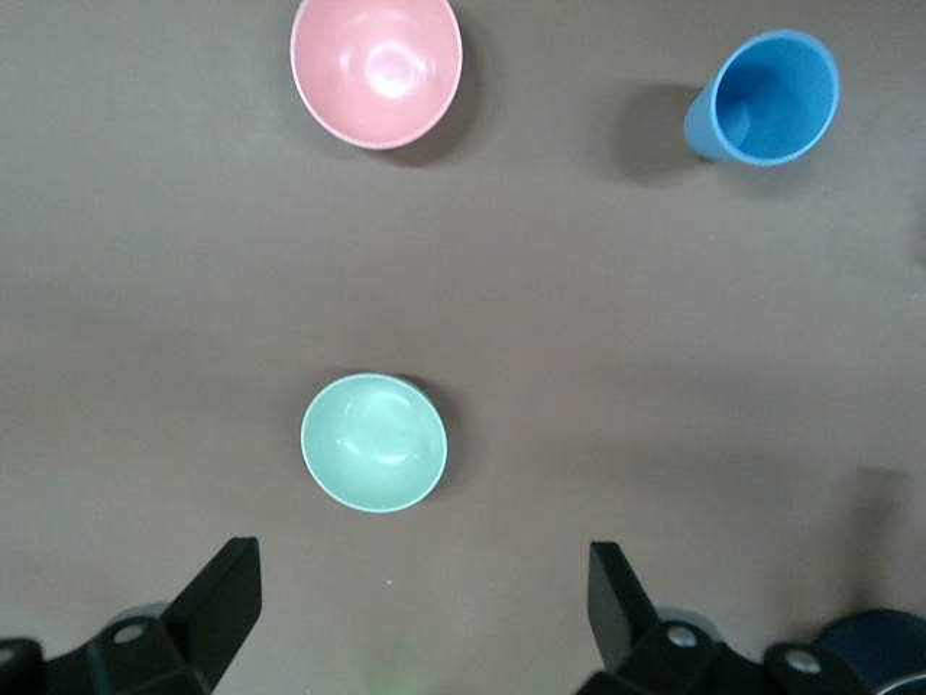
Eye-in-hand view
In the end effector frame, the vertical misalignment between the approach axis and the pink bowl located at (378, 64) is 26.5 centimeters up.
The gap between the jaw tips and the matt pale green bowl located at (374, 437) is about 40.4 centimeters.
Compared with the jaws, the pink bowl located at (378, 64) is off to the left.
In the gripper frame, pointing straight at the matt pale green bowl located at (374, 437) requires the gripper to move down.
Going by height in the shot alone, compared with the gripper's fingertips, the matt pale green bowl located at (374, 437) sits higher.
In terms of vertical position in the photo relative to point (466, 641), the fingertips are further up.
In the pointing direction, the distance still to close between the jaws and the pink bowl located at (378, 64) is 34.5 centimeters.
